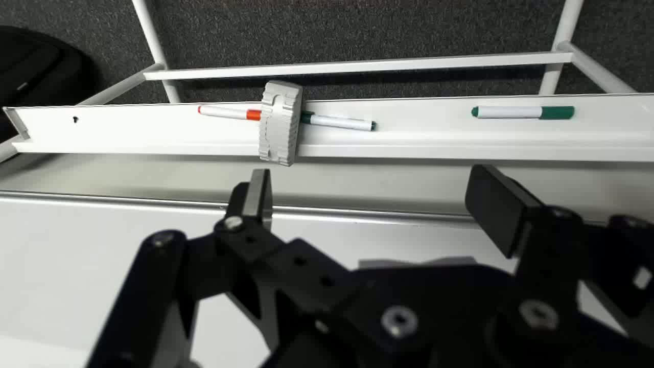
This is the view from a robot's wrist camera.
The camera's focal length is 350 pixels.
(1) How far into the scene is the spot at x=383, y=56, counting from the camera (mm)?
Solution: approximately 1170 mm
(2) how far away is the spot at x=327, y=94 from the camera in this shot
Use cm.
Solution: approximately 129.0 cm
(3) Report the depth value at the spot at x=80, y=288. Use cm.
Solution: approximately 50.6 cm
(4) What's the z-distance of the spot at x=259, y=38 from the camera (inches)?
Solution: approximately 48.0 in
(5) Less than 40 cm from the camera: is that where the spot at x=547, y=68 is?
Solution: no
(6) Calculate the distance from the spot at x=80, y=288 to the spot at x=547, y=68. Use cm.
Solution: approximately 122.5 cm
